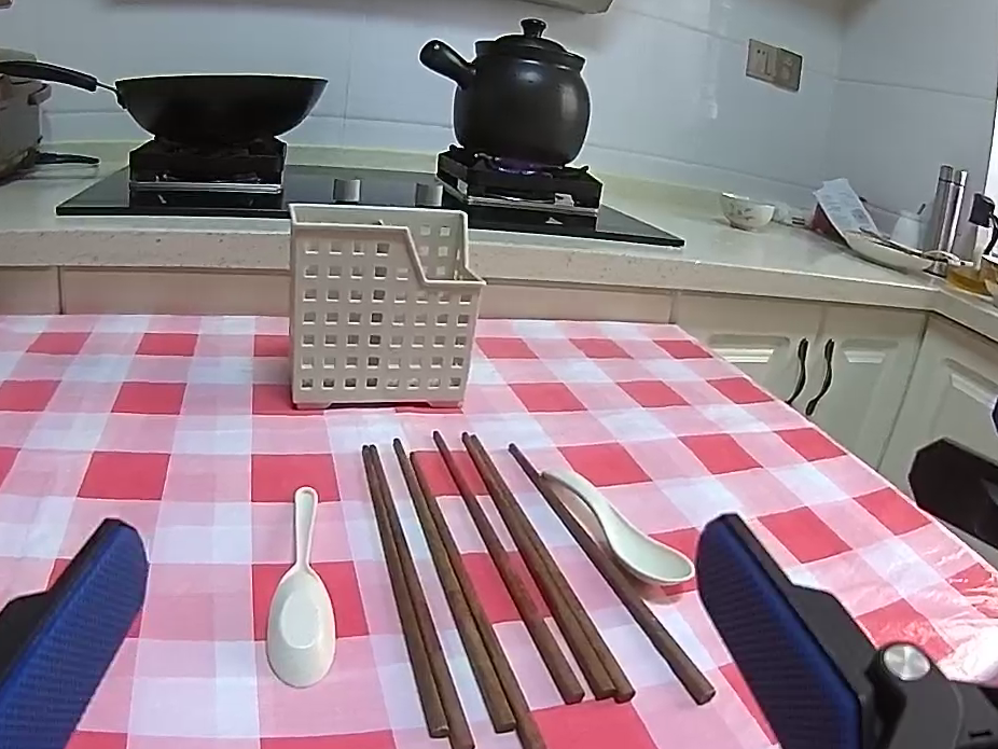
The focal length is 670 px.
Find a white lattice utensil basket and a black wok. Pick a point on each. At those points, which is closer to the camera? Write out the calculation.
White lattice utensil basket: pixel (376, 308), depth ≈ 49.6 cm
Black wok: pixel (221, 103), depth ≈ 79.0 cm
Compare the depths: 49.6 < 79.0
Closer to the camera: white lattice utensil basket
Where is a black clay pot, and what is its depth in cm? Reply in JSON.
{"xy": [523, 99], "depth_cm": 90.1}
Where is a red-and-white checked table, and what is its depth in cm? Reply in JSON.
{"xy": [16, 472], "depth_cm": 37.8}
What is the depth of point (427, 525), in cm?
38.5
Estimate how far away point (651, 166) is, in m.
1.371
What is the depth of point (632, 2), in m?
1.227
